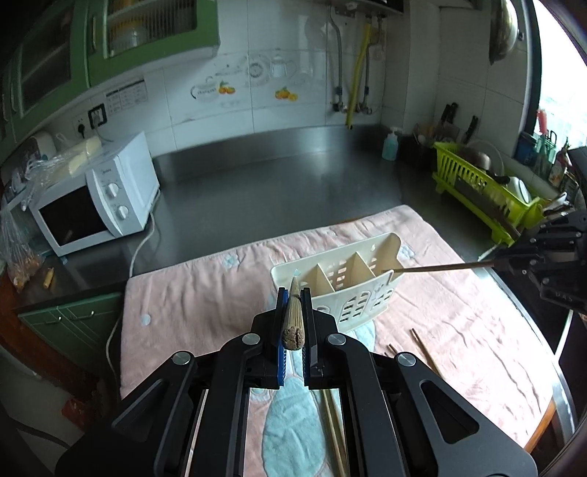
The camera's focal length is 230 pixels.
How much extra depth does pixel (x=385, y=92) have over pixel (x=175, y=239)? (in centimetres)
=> 33.5 centimeters.
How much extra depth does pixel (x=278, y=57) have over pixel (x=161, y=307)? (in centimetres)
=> 29.9 centimeters.
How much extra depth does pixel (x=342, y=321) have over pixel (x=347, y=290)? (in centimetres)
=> 6.5 centimeters.
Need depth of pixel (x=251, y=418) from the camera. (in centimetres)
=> 24.4 centimeters.
